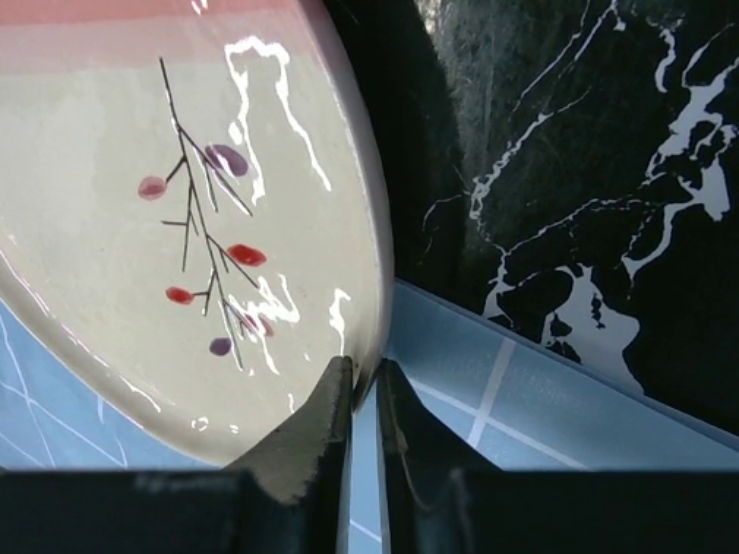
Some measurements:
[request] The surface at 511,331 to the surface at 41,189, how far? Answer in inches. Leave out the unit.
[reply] 6.4
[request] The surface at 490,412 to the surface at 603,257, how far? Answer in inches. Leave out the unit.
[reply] 2.1
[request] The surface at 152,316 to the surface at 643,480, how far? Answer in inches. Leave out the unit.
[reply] 7.4
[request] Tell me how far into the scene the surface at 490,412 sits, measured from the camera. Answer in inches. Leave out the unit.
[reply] 5.8
